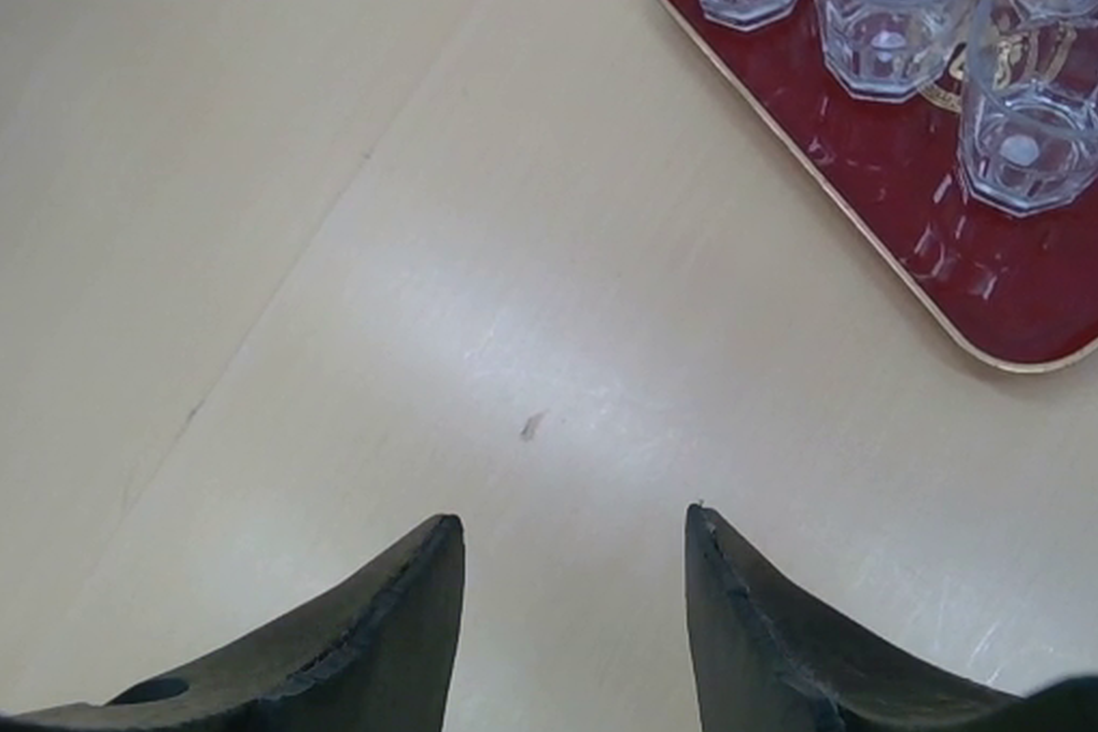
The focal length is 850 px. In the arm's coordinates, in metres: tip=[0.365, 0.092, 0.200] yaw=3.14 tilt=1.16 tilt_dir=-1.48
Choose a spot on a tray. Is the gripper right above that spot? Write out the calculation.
Tray: at (1071, 276)
Spot straight below the gripper: (692, 597)
Error right in the picture ≈ 0.140 m
Error up in the picture ≈ 0.106 m
Picture right, in the arm's axes = (cos(yaw), sin(yaw)) = (cos(3.14), sin(3.14)) = (-1.000, 0.002)
Picture up, in the arm's axes = (-sin(yaw), cos(yaw)) = (-0.002, -1.000)
Move = error right × picture right + error up × picture up = 0.140 × (-1.000, 0.002) + 0.106 × (-0.002, -1.000) = (-0.140, -0.106) m
Goal = tip + move = (0.365, 0.092) + (-0.140, -0.106) = (0.225, -0.014) m
Length of the move = √((-0.140)² + (-0.106)²) = 0.176 m
Lined up (within 0.02 m)? 0.176 ≥ 0.02, so no
